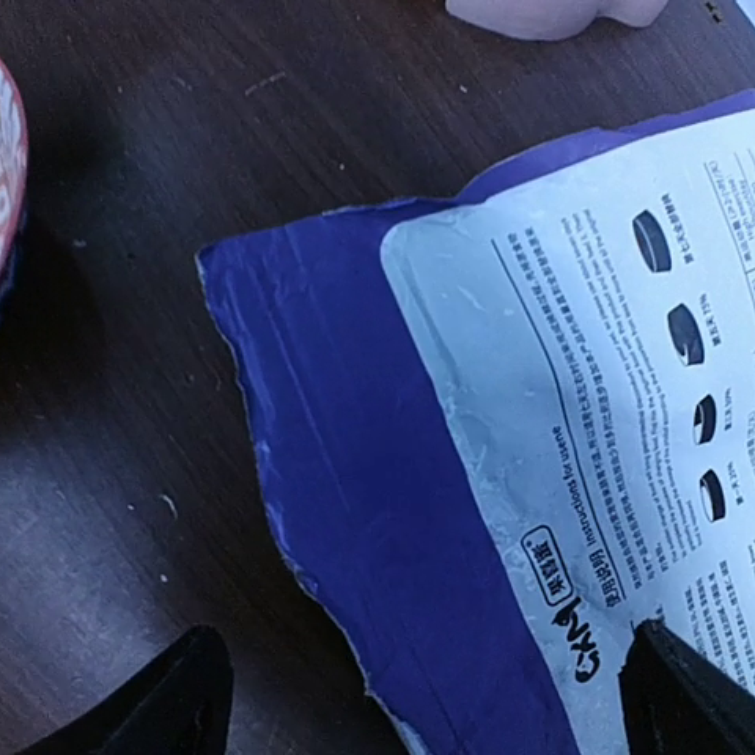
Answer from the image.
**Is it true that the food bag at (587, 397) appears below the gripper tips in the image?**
No.

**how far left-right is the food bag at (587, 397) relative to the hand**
Right 4.4cm.

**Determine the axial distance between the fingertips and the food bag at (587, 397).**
6.4cm.

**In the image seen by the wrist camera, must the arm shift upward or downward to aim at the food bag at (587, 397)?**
Up.

